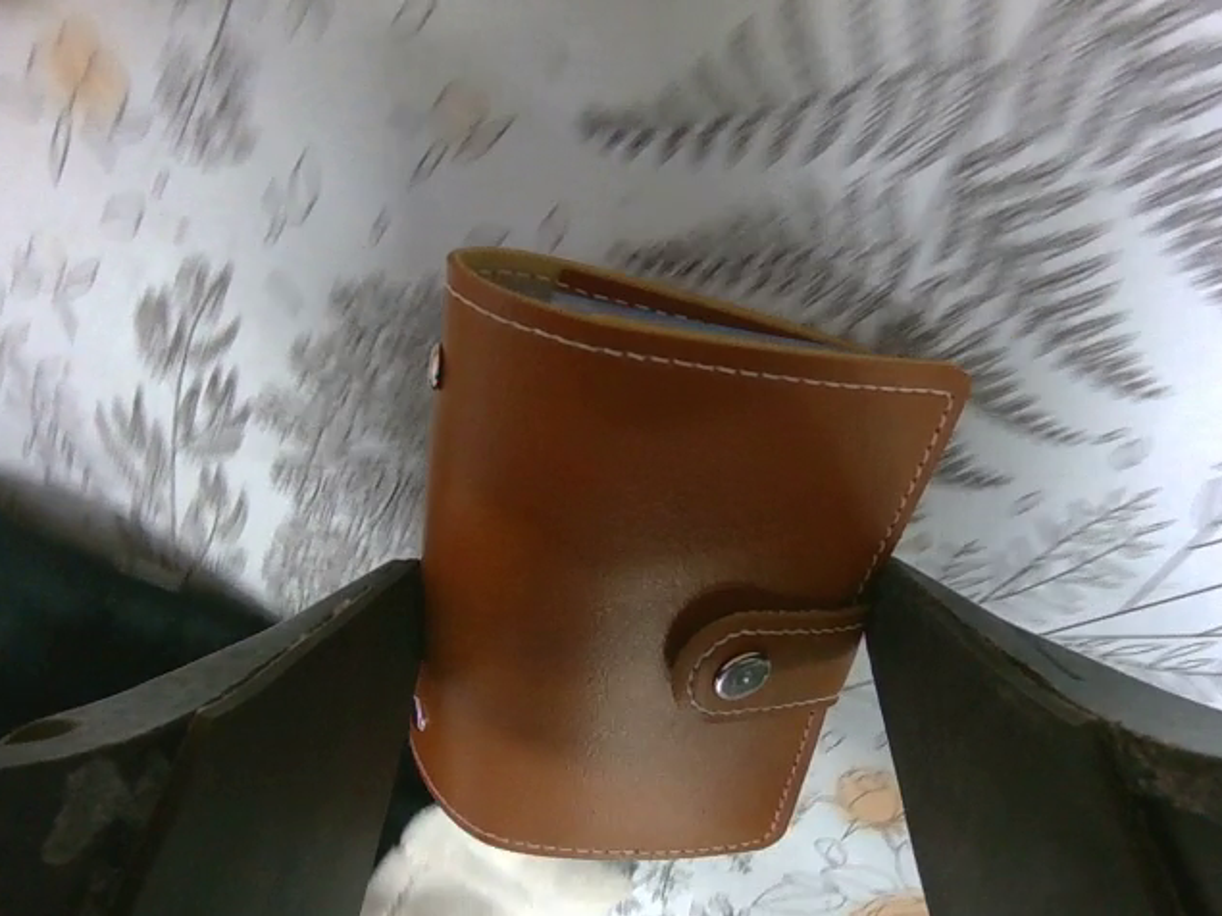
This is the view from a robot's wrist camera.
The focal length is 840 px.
To fit around the card holder, the fingers should spread 7.0 cm.
